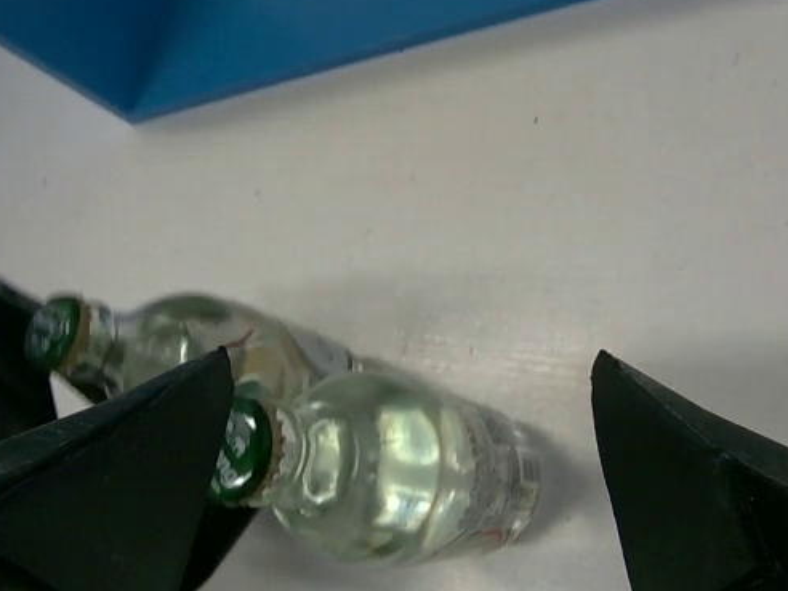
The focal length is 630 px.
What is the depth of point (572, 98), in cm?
33.1
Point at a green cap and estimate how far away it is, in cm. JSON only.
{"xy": [245, 457], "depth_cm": 16.5}
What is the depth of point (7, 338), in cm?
26.4
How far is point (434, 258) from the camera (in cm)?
34.3
